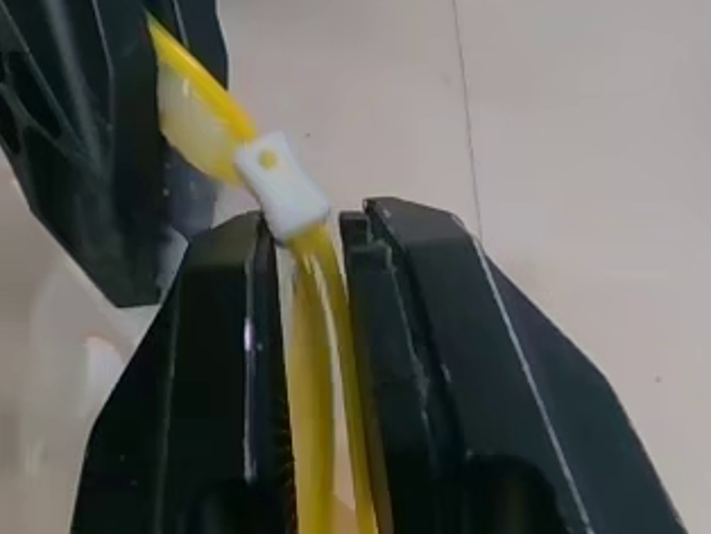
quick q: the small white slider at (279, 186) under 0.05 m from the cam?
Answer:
No.
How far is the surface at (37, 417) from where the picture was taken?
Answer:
18.0 cm.
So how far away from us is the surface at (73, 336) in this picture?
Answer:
18.8 cm.
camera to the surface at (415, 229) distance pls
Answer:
8.6 cm.
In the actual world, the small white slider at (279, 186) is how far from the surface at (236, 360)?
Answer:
2.4 cm.
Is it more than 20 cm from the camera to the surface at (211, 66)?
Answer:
No.
